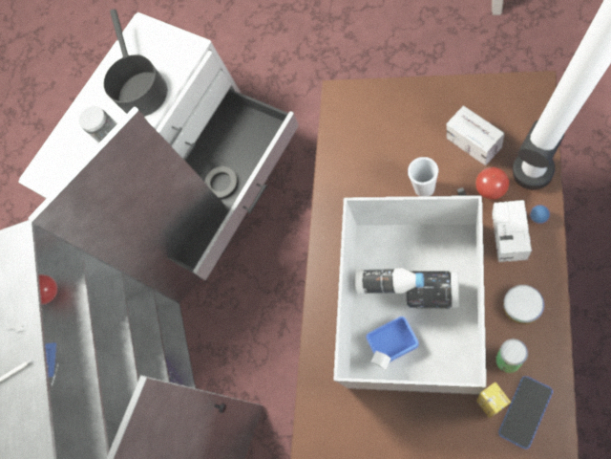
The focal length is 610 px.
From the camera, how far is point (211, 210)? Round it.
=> ~2.1 m
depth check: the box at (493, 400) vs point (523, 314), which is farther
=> point (523, 314)
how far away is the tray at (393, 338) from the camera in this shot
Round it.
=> ~1.4 m
